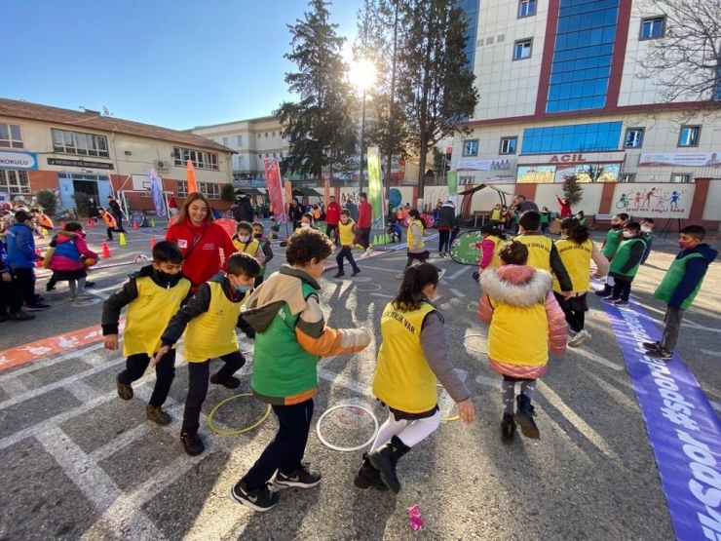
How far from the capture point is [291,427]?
2051mm

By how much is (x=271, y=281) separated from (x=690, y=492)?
3.26 m

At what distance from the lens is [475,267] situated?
1006 centimetres

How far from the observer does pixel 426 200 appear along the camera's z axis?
92.9ft

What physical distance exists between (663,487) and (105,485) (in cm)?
396

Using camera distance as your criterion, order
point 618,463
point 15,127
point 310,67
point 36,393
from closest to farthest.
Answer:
point 618,463 → point 36,393 → point 15,127 → point 310,67

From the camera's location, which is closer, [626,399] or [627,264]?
[626,399]

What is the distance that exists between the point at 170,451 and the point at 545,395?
360 cm

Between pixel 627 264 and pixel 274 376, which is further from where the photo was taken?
pixel 627 264

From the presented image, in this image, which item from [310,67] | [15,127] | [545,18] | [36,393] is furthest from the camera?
[310,67]

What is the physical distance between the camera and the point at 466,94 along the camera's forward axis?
860 inches

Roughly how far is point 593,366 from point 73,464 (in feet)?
17.7

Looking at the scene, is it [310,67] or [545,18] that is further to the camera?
[310,67]

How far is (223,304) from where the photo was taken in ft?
8.68

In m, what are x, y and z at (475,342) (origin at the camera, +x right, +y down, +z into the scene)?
(1.67, 1.04, 4.76)

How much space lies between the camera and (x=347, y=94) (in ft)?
112

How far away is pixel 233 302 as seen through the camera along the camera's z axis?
107 inches

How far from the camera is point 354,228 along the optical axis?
8.61 m

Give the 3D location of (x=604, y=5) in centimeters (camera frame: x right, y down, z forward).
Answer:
(1934, -2100, 2608)

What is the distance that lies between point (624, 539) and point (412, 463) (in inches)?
52.2

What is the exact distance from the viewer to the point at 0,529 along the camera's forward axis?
197 centimetres

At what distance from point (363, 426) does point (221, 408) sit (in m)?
1.39

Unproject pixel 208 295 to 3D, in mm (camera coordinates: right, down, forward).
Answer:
(-1171, 196, 2543)
